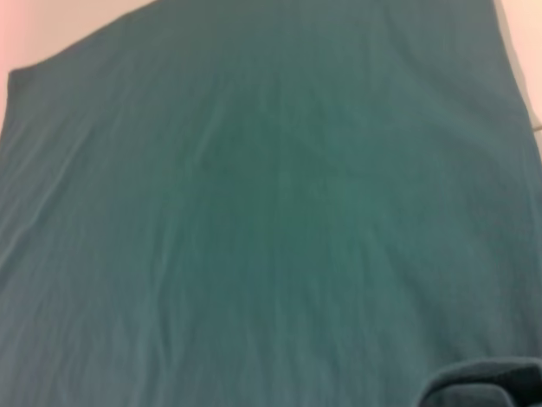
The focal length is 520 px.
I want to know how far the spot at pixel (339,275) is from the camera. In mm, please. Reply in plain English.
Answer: Around 312 mm.
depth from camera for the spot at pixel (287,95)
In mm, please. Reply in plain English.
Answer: Close to 403 mm.
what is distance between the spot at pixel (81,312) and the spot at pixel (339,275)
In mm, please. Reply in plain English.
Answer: That's roughly 213 mm.
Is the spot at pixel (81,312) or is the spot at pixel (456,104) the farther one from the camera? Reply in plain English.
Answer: The spot at pixel (81,312) is the farther one.
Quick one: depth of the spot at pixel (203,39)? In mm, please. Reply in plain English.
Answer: It's about 490 mm away.
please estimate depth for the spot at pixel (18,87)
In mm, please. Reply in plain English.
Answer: Depth: 626 mm.
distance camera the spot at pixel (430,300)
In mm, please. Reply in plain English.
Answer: 277 mm or so.
